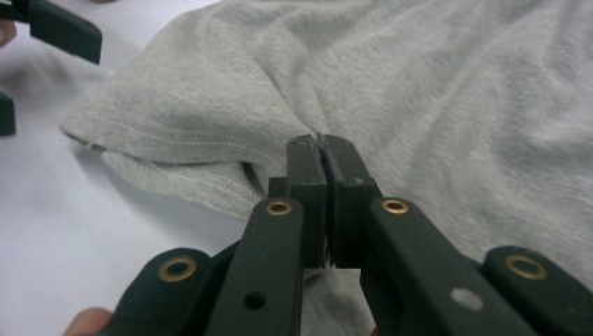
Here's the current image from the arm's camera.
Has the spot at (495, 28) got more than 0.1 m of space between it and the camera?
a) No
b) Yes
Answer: b) Yes
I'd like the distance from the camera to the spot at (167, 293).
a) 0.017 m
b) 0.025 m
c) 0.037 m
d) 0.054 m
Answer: d) 0.054 m
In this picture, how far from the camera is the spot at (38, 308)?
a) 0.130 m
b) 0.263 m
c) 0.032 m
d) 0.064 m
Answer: a) 0.130 m
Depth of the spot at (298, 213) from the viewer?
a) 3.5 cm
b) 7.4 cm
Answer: b) 7.4 cm
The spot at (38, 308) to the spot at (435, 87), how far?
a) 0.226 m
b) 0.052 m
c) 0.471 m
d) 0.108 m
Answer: a) 0.226 m
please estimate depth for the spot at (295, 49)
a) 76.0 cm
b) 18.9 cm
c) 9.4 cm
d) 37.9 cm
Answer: b) 18.9 cm
